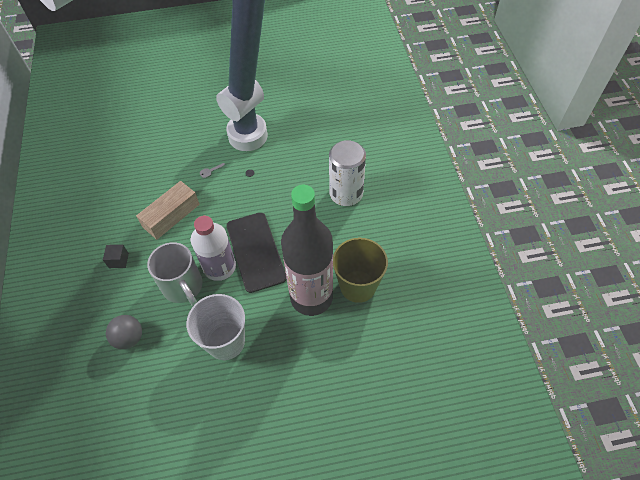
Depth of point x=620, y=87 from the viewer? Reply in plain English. It's about 2.175 m away.
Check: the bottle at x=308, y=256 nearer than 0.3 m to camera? No.
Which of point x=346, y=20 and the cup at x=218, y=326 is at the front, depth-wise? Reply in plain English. the cup at x=218, y=326
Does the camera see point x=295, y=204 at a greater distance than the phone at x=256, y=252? No.
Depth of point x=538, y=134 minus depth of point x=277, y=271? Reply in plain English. by 1.085 m
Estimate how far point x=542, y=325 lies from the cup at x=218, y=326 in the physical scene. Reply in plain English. 1.130 m
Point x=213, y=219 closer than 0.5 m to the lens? No.
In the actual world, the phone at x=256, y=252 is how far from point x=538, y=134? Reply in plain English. Best guess: 1.486 m.
